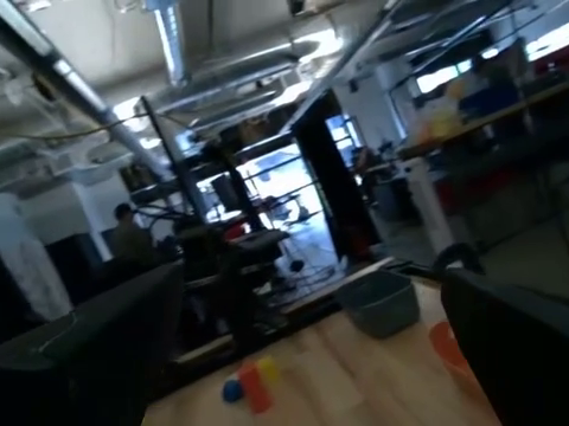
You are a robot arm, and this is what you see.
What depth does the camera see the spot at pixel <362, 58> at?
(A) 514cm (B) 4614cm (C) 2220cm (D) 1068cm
(A)

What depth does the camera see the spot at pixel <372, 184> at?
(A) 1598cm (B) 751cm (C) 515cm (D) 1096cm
(C)

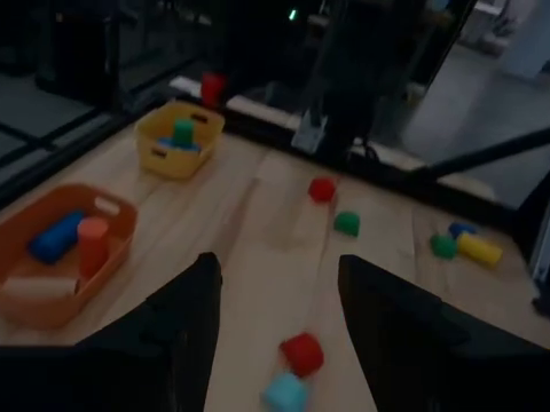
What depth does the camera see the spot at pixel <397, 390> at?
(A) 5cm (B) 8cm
(B)

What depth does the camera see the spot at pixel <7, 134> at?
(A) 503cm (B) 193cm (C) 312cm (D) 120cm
(B)

